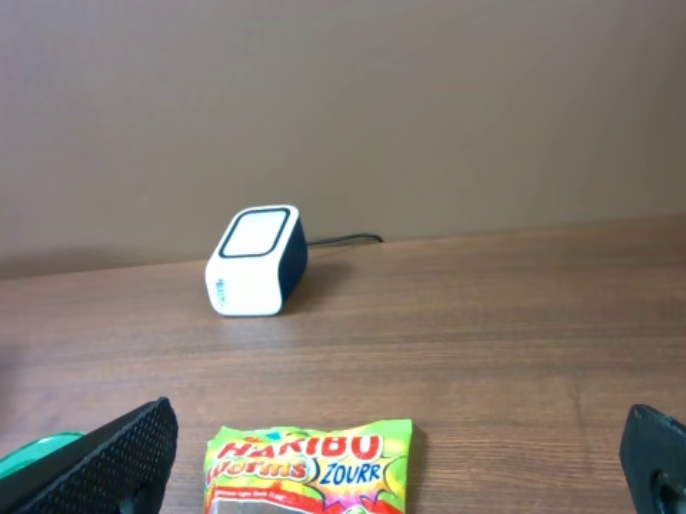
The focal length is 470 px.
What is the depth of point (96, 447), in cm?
7.1
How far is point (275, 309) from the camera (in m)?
0.508
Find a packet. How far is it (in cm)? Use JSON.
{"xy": [283, 470], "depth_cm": 27.6}
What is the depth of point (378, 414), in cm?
35.5
